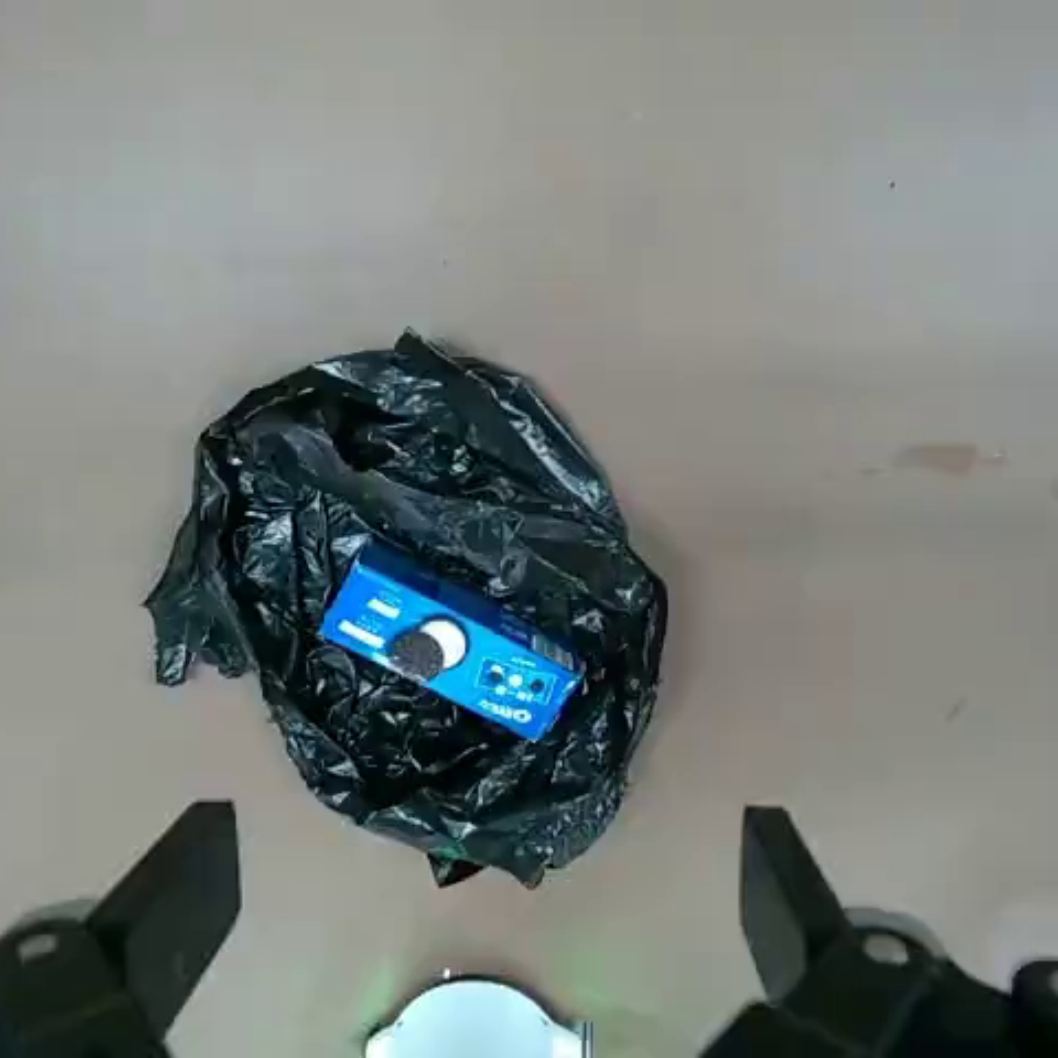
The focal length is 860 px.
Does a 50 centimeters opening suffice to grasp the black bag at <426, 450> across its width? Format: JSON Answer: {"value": true}
